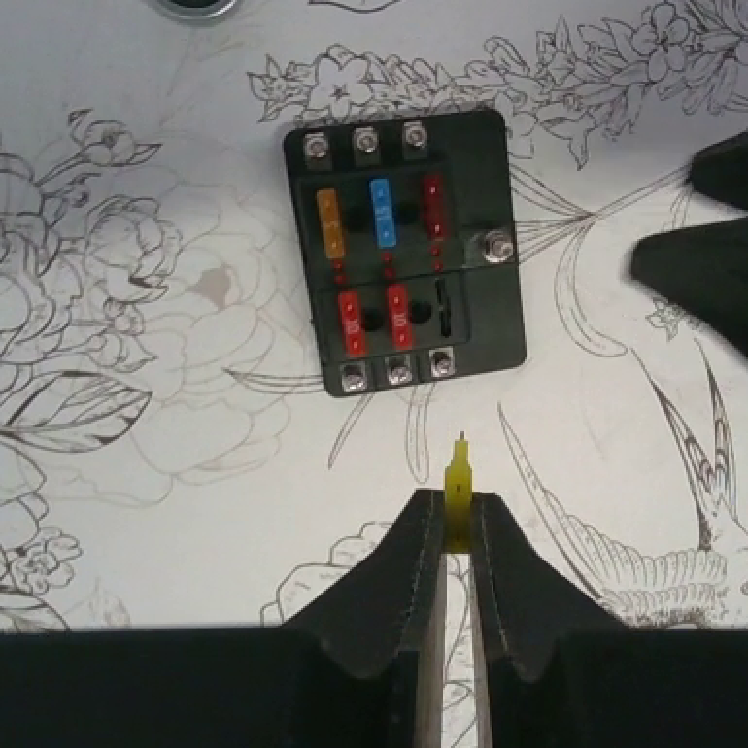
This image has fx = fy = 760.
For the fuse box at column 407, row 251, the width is 70 mm.
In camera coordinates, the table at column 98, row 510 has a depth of 253 mm.
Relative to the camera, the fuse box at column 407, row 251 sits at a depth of 234 mm.
